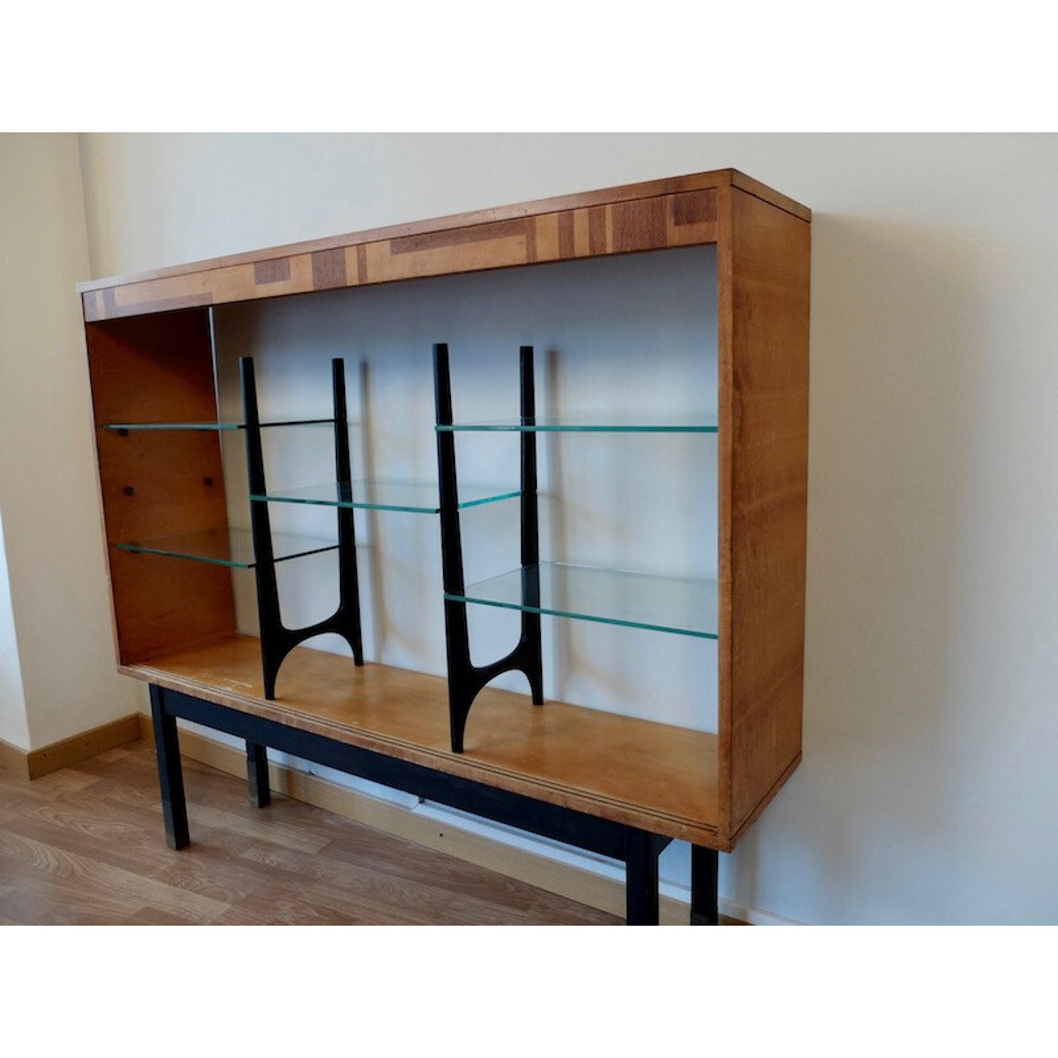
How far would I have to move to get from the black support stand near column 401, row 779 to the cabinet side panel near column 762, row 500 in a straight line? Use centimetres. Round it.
77
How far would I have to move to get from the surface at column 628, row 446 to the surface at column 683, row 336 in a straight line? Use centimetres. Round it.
20
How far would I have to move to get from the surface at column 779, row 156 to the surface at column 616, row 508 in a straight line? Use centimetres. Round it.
60
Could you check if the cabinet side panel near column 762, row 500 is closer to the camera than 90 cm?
Nope.
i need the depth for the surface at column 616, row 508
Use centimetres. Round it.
225
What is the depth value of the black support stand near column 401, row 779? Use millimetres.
2248
